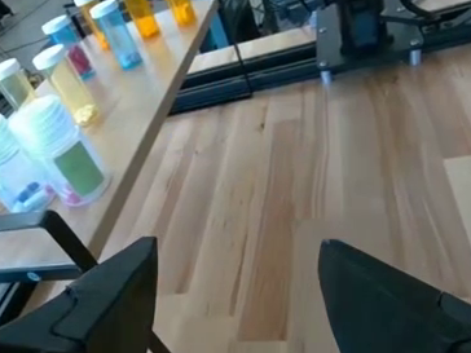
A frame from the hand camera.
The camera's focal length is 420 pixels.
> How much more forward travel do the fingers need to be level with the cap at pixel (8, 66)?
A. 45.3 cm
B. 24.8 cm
B. 24.8 cm
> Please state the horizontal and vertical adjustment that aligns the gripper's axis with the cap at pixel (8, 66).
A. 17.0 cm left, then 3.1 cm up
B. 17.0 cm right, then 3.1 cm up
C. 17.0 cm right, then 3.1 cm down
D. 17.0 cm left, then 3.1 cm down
A. 17.0 cm left, then 3.1 cm up
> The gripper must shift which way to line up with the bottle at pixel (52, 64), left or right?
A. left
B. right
A. left
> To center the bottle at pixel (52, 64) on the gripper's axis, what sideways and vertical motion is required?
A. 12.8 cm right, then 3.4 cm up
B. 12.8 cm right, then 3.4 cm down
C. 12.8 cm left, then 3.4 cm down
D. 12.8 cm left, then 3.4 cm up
D. 12.8 cm left, then 3.4 cm up
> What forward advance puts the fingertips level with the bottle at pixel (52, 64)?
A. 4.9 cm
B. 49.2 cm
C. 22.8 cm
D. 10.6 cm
C. 22.8 cm
